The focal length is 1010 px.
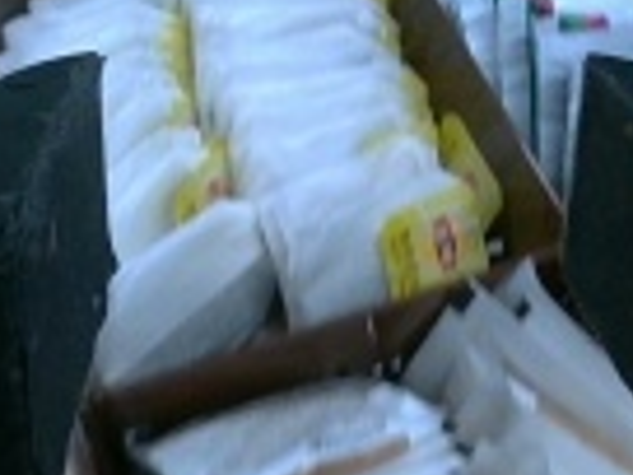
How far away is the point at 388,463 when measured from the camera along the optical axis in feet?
0.708

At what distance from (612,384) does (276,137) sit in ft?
0.335

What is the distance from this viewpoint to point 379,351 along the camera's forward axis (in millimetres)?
245

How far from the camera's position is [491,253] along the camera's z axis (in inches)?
10.93

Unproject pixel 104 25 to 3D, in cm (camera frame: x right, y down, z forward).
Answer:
(-5.8, -5.8, 27.1)

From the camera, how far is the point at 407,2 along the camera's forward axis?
294 millimetres

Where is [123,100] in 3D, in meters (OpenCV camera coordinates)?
(-0.051, -0.036, 0.261)

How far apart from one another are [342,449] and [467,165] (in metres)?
0.097

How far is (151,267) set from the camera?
0.802 feet

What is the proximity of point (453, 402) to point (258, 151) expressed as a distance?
80 millimetres

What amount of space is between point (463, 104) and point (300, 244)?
0.062 metres

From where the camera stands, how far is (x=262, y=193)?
26.1 cm

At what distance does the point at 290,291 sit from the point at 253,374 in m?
0.031

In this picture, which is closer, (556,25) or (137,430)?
(137,430)

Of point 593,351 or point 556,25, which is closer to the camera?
point 593,351

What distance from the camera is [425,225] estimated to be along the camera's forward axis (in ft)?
0.873

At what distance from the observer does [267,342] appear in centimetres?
22.5

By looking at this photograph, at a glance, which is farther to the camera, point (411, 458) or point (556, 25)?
point (556, 25)

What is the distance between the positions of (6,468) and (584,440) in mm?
162

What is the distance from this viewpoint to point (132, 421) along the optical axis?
0.725 ft

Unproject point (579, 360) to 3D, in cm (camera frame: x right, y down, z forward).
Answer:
(5.7, 2.7, 22.7)
